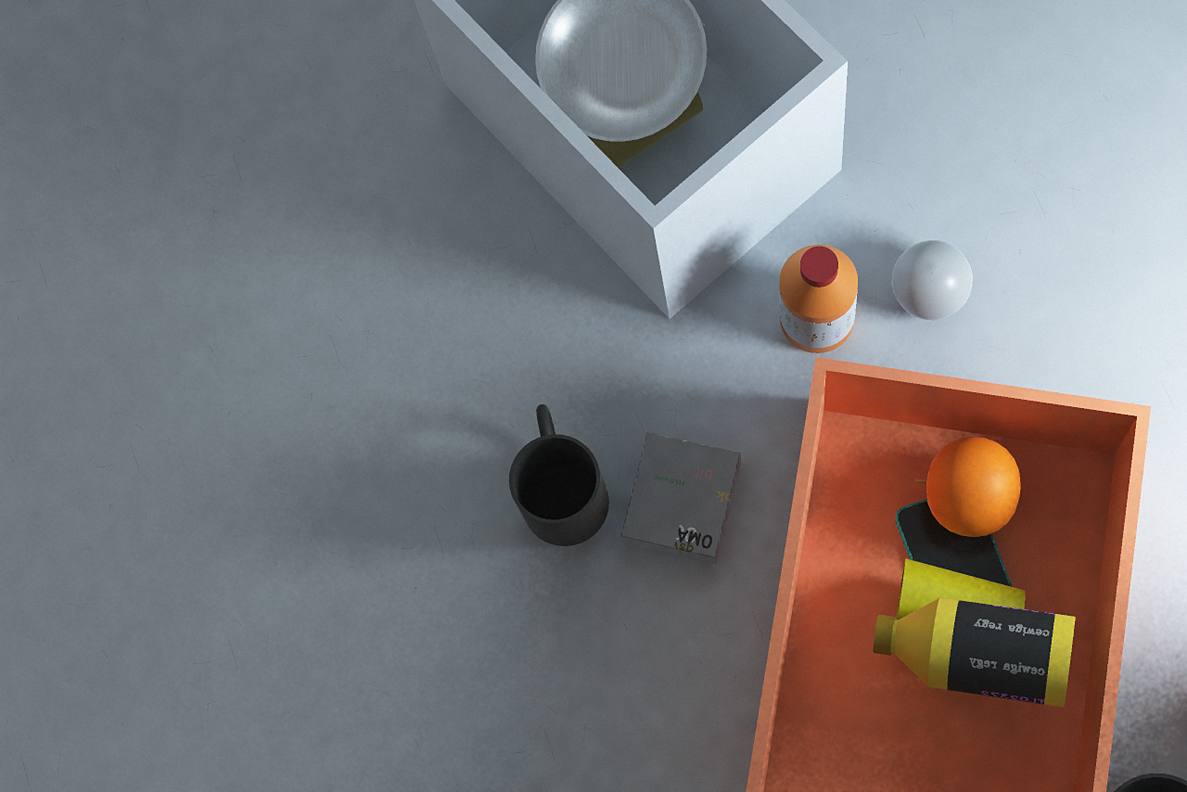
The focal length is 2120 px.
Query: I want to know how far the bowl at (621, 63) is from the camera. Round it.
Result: About 1.7 m.
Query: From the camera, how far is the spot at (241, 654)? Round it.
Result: About 1.8 m.
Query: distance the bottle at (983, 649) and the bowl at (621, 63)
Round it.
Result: About 0.5 m.
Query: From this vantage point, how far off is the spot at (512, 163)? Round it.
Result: About 1.9 m.
